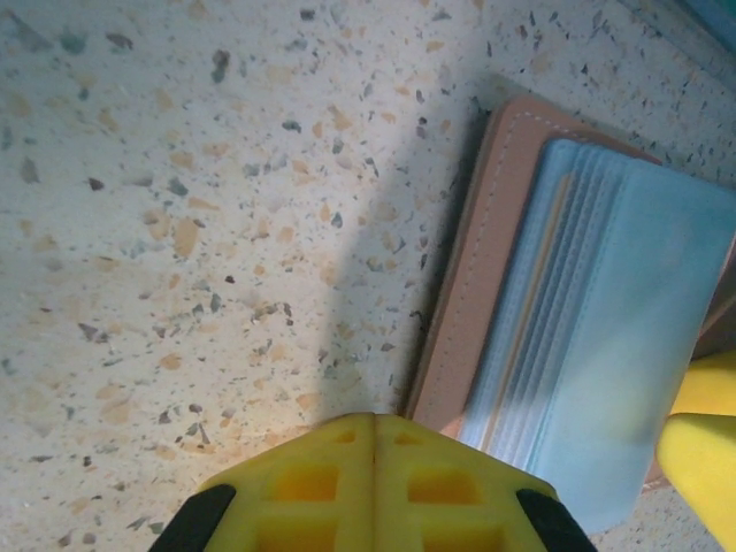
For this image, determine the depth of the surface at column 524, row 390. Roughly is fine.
Around 9 centimetres
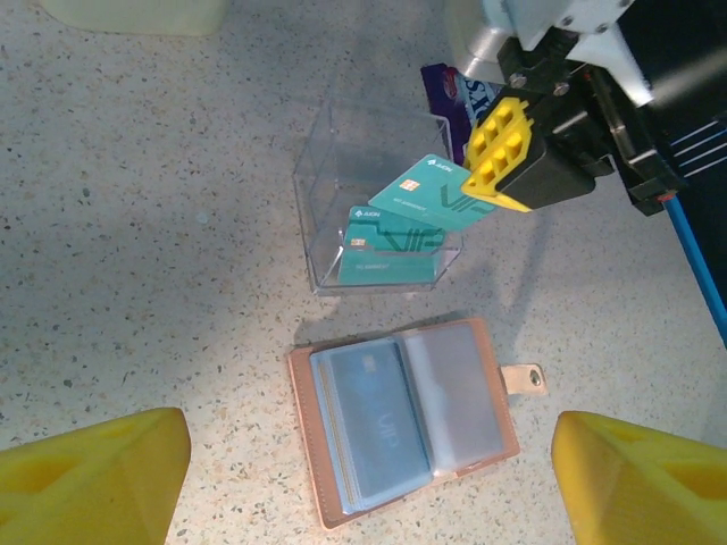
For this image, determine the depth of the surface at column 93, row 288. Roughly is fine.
Around 23 centimetres
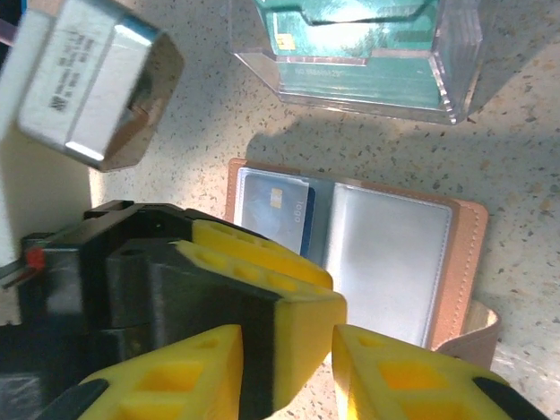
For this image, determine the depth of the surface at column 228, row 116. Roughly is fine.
Around 24 centimetres
